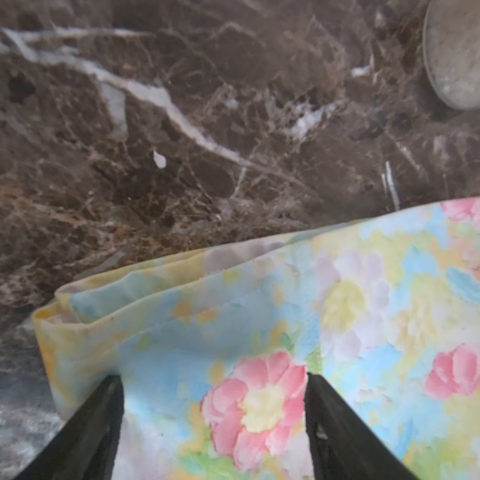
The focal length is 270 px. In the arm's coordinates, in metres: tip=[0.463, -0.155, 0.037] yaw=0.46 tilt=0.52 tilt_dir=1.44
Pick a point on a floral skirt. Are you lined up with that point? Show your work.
Floral skirt: pixel (388, 304)
Spot straight below the gripper: (205, 376)
Error right in the image: about 0.093 m
Error up in the image: about 0.018 m
Image right, in the arm's axes = (cos(yaw), sin(yaw)) = (cos(0.46), sin(0.46)) = (0.896, 0.444)
Image up, in the arm's axes = (-sin(yaw), cos(yaw)) = (-0.444, 0.896)
Move = error right * image right + error up * image up = 0.093 * (0.896, 0.444) + 0.018 * (-0.444, 0.896) = (0.075, 0.057) m
New position = tip + move = (0.463, -0.155) + (0.075, 0.057) = (0.538, -0.098) m
Length of the move = sqrt(0.075^2 + 0.057^2) = 0.094 m
Lined up (within 0.02 m)? 0.094 >= 0.02, so no
